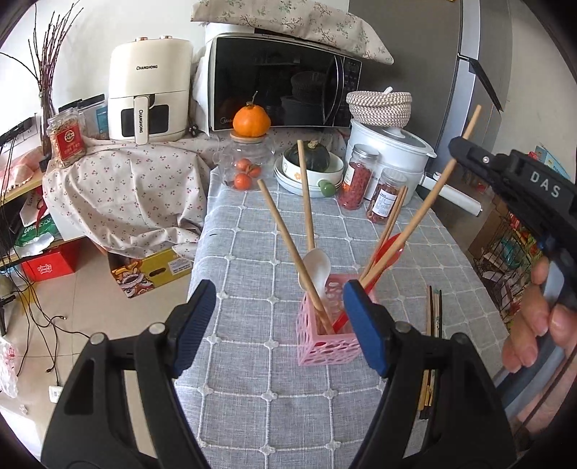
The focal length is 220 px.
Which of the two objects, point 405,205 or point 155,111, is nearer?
point 155,111

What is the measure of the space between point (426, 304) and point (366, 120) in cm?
41.5

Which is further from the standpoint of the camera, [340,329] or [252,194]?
[252,194]

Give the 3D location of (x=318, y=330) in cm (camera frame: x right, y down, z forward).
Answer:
(3.4, 9.0, 17.6)

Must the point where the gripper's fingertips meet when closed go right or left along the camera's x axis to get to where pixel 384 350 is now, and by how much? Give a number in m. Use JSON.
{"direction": "right", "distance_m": 0.038}

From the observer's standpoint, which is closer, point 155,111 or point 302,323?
point 302,323

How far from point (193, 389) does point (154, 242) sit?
470 millimetres

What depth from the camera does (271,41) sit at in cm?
38.7

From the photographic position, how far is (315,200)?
50.9cm

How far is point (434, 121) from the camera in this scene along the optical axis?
1.703ft

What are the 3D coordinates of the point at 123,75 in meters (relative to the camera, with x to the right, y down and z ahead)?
(-0.366, -0.356, 0.330)

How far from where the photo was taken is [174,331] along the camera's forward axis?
7.0 centimetres

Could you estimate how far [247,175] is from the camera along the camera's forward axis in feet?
1.684

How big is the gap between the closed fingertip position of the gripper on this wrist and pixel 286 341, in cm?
16.6

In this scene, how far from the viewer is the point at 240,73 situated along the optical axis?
418 mm

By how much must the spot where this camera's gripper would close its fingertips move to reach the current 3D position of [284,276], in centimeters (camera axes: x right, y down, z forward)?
(1.0, 4.1, 20.6)

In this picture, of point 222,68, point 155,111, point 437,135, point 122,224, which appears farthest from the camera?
point 437,135

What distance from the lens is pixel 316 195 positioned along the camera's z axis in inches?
19.58

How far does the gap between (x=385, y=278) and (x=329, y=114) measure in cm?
49.4

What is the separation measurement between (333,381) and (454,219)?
1268mm

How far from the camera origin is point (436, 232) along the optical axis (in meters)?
0.463

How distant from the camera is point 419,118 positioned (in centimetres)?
56.4

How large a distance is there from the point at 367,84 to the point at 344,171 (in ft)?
1.617

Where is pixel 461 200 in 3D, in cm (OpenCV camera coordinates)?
(48.1, -6.9, 43.2)

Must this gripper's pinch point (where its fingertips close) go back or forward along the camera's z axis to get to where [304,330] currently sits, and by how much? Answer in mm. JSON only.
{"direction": "forward", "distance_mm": 87}

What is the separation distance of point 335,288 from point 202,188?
44.7 centimetres

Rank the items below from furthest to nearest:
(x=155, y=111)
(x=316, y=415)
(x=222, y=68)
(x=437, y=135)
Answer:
(x=437, y=135) → (x=155, y=111) → (x=222, y=68) → (x=316, y=415)
